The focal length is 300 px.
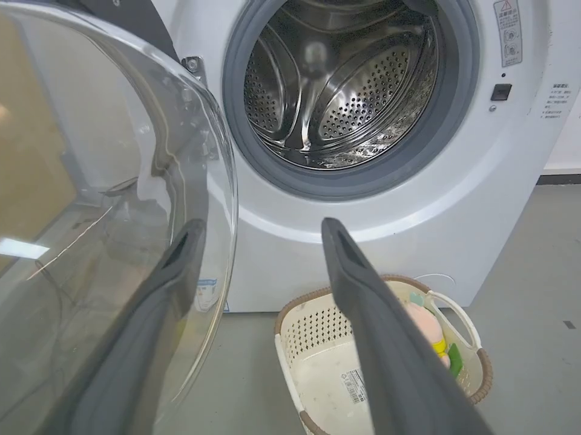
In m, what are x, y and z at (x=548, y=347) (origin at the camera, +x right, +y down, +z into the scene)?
(0.524, 0.265, 0.621)

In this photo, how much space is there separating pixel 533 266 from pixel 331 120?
2.130 feet

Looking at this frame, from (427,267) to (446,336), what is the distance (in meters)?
0.126

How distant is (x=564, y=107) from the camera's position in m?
0.402

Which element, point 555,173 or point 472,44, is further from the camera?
point 555,173

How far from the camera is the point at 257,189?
490mm

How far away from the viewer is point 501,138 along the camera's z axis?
445 mm

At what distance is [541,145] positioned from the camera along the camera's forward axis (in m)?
0.436

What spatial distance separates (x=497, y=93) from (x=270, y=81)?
49.3cm

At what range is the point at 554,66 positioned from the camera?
1.215 ft

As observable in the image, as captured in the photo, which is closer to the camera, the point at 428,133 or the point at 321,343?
the point at 428,133

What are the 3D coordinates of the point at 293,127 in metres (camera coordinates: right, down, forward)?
(0.007, -0.250, 0.815)

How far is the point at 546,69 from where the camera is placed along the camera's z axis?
371mm

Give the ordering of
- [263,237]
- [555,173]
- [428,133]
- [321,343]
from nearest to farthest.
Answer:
[428,133] < [263,237] < [321,343] < [555,173]

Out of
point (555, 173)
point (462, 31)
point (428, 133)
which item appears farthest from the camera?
point (555, 173)

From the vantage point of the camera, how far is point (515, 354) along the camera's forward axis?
0.612 meters

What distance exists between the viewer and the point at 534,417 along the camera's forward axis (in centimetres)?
51.9

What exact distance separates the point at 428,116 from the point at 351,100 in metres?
0.354

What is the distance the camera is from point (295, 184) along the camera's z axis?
1.603ft

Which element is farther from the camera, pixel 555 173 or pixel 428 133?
pixel 555 173

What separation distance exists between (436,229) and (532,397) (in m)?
0.357

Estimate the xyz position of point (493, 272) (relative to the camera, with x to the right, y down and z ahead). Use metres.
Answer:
(0.512, 0.140, 0.779)

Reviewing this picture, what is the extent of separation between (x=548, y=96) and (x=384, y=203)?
0.256 metres
